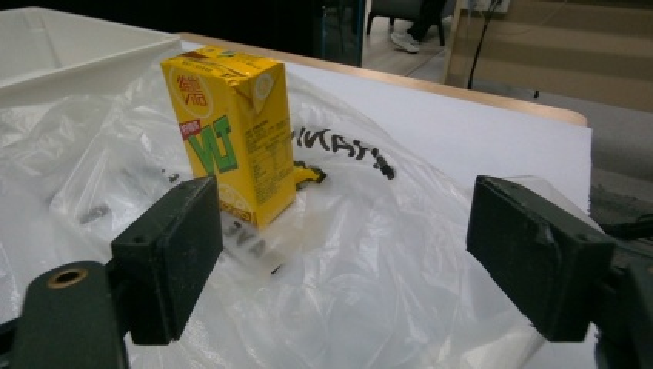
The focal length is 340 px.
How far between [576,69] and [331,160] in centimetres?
137.4

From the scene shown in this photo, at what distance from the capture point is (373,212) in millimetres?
241

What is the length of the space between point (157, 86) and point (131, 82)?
28mm

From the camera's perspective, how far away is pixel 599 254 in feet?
0.21

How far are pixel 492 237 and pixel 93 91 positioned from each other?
328 millimetres

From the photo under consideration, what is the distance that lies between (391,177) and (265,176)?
0.09 metres

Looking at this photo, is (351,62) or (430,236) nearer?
(430,236)

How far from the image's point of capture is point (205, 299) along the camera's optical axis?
0.19m

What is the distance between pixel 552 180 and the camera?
274 mm

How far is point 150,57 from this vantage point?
32.4 centimetres

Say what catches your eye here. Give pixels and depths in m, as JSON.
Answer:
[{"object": "plastic bag", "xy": [370, 254], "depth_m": 0.210}, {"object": "yellow carton", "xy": [231, 131], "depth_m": 0.191}]

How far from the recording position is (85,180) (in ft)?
0.85

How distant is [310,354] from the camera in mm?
163

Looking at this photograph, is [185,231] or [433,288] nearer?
[185,231]

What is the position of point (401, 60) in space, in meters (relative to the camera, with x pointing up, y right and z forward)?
(0.952, 0.580, 2.573)

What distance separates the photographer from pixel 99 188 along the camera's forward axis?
0.854 feet

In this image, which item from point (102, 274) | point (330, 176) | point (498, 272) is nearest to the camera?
point (102, 274)

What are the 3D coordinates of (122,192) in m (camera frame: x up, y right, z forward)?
(-0.007, -0.160, 0.262)
